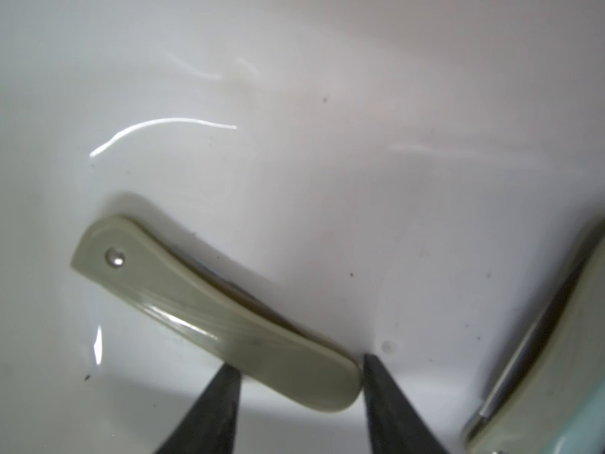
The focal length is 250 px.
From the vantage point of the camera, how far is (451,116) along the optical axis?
2.87 inches

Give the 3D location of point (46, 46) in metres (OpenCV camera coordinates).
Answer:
(-0.068, -0.044, 0.066)

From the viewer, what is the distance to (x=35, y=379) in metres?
0.096

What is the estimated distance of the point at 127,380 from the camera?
0.314 feet

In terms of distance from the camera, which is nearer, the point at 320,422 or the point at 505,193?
the point at 505,193

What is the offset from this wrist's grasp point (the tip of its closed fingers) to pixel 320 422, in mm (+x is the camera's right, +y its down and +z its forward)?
(7, 22, 6)

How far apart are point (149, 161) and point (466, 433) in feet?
0.491

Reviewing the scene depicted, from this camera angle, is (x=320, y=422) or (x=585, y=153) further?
(x=320, y=422)

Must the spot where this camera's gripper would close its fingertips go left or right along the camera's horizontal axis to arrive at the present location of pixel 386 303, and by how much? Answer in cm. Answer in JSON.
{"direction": "right", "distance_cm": 2.9}

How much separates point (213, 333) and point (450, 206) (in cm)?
8.6

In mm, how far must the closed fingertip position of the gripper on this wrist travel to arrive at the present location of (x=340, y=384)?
14

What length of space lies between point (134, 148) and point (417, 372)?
12.0 centimetres

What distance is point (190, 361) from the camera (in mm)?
94

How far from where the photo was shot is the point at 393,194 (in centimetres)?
7.8

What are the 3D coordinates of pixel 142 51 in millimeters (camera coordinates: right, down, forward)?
(-42, -43, 67)

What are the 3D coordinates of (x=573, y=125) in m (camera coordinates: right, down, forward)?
(0.078, -0.027, 0.074)

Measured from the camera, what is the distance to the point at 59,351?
0.304 ft

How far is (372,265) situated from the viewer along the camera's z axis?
0.278ft

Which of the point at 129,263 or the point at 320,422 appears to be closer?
the point at 129,263

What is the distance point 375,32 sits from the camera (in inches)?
2.66

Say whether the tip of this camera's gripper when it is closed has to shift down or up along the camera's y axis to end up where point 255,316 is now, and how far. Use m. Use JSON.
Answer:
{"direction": "up", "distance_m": 0.023}

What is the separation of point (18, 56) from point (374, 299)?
0.398 ft

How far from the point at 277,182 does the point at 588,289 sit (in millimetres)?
100

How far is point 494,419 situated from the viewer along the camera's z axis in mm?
94

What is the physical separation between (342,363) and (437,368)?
0.038 meters
